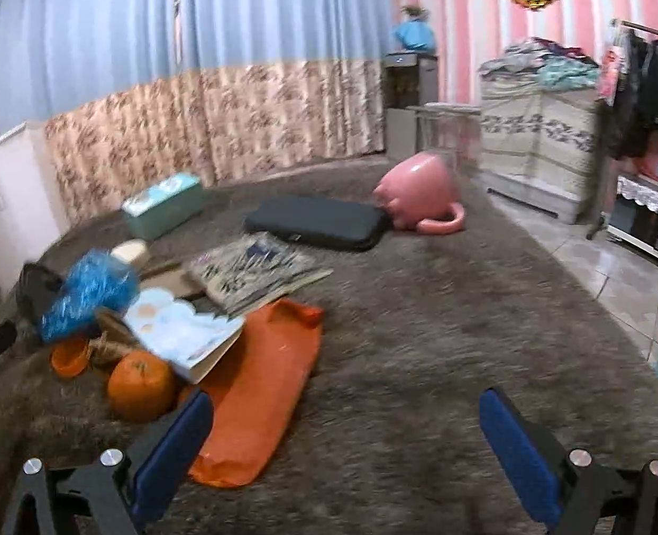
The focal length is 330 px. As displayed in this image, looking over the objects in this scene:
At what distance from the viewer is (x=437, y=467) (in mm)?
129

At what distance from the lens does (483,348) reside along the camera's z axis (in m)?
0.187

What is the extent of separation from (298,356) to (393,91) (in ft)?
9.642

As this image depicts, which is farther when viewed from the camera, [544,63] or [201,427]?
[544,63]

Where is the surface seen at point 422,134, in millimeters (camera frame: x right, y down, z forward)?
(773, -1131, 2509)

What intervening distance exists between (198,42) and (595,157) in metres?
2.671

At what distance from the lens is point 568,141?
1366mm

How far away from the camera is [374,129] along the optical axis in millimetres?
2858

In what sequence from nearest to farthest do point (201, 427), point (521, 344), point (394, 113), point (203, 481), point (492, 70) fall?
point (201, 427), point (203, 481), point (521, 344), point (492, 70), point (394, 113)

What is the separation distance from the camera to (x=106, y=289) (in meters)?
0.218

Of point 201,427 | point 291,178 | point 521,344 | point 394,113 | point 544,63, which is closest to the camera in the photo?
point 201,427

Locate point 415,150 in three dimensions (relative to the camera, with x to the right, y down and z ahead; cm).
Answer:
(72.6, -101.7, 260.1)

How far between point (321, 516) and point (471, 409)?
0.097 metres

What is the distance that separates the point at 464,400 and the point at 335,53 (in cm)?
288.8

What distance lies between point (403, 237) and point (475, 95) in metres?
2.590

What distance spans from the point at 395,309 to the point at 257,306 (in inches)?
4.03

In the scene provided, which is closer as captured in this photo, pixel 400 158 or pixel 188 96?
pixel 188 96

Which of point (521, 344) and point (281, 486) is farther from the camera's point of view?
point (521, 344)

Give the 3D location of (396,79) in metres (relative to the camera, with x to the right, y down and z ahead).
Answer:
(0.566, -1.665, 2.485)

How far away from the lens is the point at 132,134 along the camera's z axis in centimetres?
183.0

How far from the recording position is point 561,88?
1.238 metres

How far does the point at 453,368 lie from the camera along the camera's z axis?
17.7 cm

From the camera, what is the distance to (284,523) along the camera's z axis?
111 millimetres
